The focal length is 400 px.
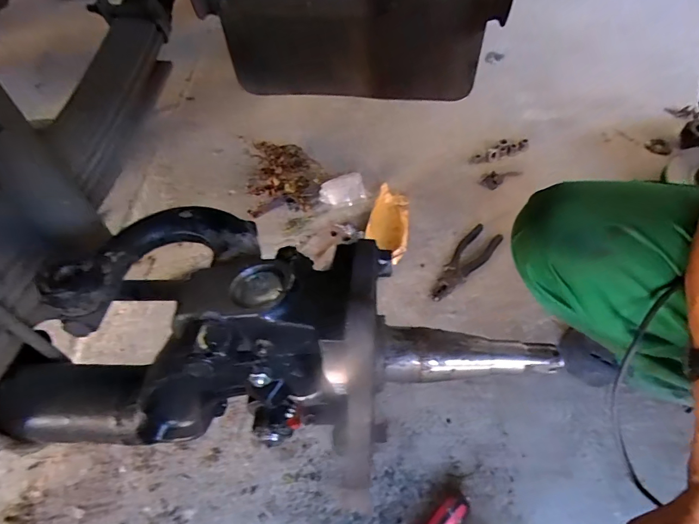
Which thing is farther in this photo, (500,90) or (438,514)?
(500,90)

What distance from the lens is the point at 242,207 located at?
0.857 m

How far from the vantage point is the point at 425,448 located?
1.849ft

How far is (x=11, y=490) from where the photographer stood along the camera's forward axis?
0.578m

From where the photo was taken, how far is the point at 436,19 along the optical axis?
1.721 ft

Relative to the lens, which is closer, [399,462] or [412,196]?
[399,462]

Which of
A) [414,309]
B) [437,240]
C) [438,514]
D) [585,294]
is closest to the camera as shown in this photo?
[585,294]

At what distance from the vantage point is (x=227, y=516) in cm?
53.8

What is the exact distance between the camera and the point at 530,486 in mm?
522

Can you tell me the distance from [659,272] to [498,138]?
675 millimetres

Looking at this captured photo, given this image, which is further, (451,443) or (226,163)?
(226,163)

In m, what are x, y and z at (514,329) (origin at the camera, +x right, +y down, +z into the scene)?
(0.274, 0.111, 0.652)

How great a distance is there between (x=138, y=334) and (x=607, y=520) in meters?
0.755

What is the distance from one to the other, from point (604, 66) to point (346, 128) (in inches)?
29.78

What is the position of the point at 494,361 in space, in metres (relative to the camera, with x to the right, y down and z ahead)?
(0.102, 0.069, 0.277)

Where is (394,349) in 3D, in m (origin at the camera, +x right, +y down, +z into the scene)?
(0.031, 0.060, 0.273)

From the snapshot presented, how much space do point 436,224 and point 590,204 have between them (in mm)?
458

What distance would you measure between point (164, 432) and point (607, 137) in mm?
1068

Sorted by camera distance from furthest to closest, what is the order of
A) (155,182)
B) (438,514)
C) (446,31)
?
(155,182) → (446,31) → (438,514)

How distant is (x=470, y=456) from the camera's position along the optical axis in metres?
0.551

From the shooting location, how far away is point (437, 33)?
0.542 metres

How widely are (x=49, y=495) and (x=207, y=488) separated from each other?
213mm

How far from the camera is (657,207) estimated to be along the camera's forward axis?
347 millimetres
